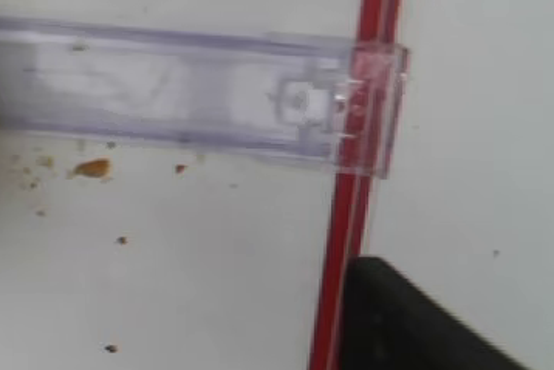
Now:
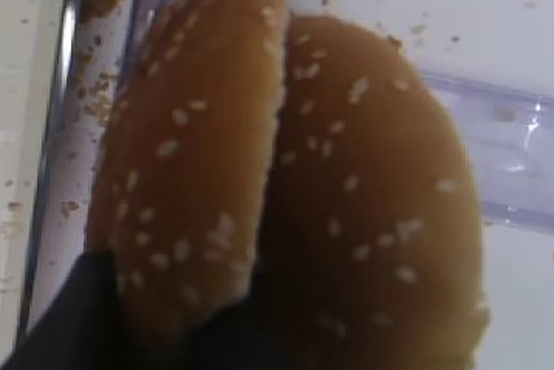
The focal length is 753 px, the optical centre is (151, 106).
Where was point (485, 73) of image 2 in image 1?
[54, 13]
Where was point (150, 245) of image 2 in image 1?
moved
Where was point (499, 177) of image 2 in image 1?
[99, 102]
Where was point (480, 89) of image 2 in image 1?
[56, 26]
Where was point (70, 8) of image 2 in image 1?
out of view
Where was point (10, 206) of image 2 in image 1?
out of view
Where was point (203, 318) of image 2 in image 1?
on the gripper
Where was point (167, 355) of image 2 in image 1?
moved
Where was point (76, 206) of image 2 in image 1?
out of view
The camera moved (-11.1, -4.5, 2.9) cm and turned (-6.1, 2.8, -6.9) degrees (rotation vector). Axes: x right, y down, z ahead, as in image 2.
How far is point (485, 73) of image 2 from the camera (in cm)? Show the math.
In image 1: (54, 13)
Lens distortion: small
Corrected for the turn = (54, 13) rotated by (6.1, -2.8, 6.9) degrees = (31, -84)
Disparity in x = 31 - 485 = -454 px
Pixels from centre = 31 - 151 = -120 px
Depth = (focal length × move right - pixels from centre × move ahead) / disparity = (753 × (-11.1) - (-120) × 2.9) / (-454) = (-8358.3 - (-348)) / (-454) = -8010.3 / (-454) = 17.6 cm
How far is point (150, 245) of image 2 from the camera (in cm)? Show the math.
In image 1: it moved, so can't triangulate
Estimated depth ≈ 9.3 cm
